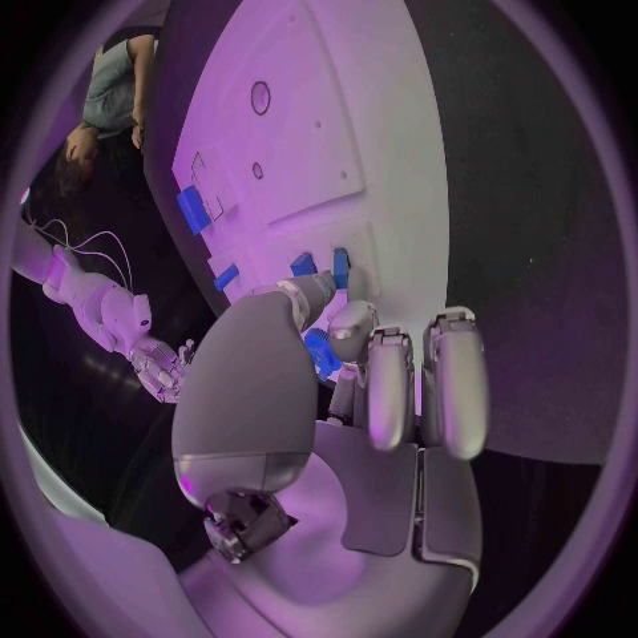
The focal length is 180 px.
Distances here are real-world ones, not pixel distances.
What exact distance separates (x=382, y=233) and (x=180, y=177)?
329 mm

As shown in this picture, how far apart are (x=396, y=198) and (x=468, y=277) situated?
0.07 metres

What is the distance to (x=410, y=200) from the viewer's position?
0.10 m

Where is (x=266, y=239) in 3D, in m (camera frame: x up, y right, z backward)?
(0.073, -0.063, -0.194)

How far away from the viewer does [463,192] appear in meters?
0.07

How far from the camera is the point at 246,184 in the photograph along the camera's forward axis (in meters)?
0.16

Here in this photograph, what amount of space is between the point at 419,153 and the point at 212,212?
8.90 inches

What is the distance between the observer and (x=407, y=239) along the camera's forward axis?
0.365 feet

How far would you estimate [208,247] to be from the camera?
30.4 centimetres

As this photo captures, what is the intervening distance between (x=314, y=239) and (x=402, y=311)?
0.09 meters

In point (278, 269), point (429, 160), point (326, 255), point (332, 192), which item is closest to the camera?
point (429, 160)

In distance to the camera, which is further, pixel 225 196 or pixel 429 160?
pixel 225 196

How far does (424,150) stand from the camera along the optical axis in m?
0.07

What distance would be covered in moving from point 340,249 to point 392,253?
0.132 ft

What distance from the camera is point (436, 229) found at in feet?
0.31

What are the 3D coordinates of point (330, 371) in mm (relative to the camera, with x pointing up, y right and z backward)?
(-60, 12, -260)

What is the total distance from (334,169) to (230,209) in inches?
6.14

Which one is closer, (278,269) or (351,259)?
(351,259)

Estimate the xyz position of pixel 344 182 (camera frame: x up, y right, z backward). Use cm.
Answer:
(7.2, 1.5, -10.6)

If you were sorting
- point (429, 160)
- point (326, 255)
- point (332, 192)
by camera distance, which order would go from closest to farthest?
point (429, 160)
point (332, 192)
point (326, 255)

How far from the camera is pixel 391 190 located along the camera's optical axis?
99mm

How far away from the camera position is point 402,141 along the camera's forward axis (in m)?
0.08

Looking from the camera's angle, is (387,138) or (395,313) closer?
(387,138)
